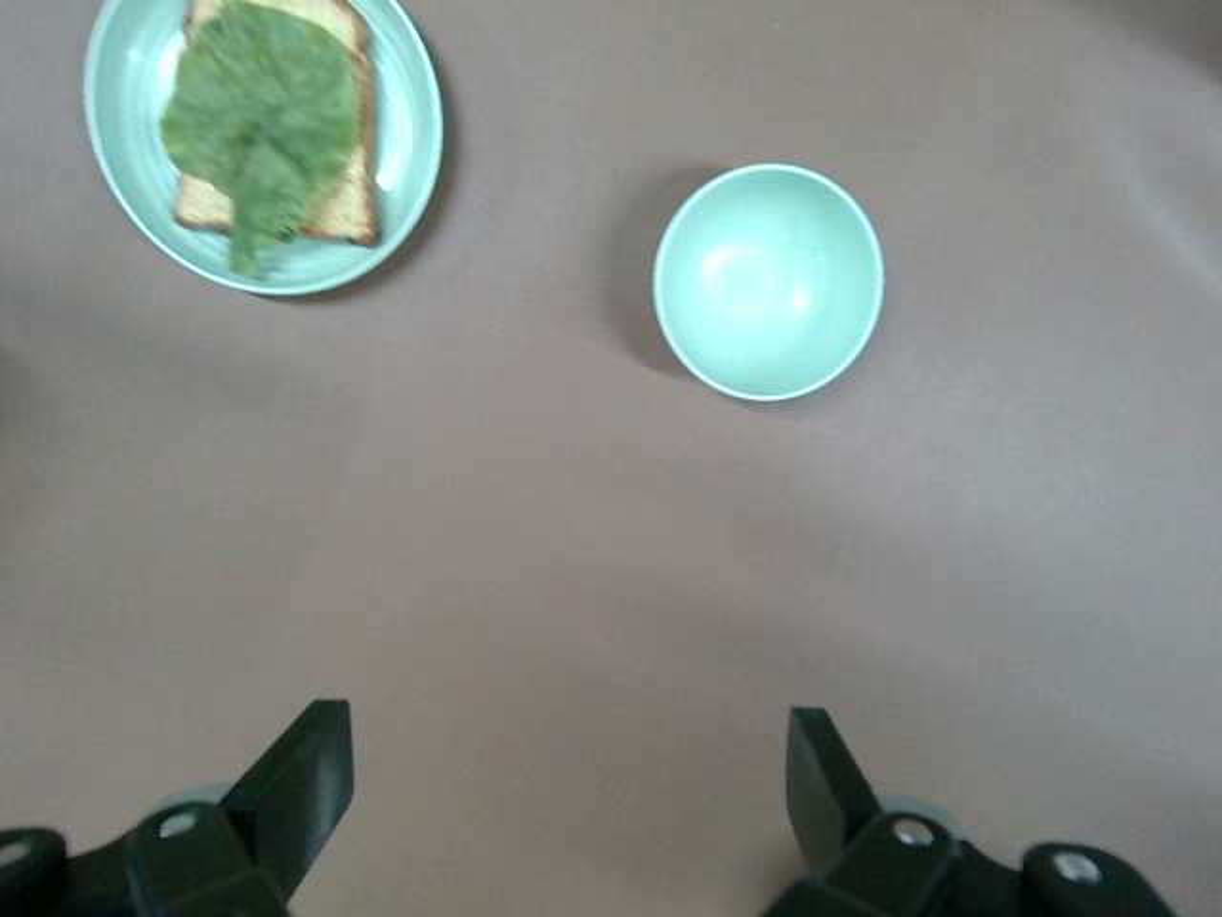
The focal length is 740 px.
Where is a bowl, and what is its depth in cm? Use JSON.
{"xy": [770, 256], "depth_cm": 47.8}
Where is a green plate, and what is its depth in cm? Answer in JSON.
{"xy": [138, 39], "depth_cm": 42.3}
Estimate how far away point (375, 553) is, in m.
0.502
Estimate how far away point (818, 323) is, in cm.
47.3
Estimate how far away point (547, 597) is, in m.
0.516
